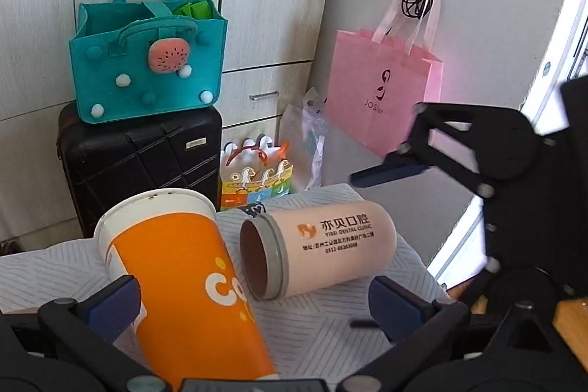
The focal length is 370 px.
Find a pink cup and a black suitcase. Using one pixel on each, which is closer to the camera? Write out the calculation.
Pink cup: at (321, 249), depth ≈ 24.5 cm
Black suitcase: at (144, 165), depth ≈ 71.8 cm
Comparison: 24.5 < 71.8
Closer to the camera: pink cup
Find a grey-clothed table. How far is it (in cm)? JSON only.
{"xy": [311, 328], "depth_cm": 25.7}
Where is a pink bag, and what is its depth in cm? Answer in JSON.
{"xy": [385, 96], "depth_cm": 87.1}
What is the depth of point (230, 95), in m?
0.948
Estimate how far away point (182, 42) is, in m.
0.588
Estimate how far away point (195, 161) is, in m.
0.768
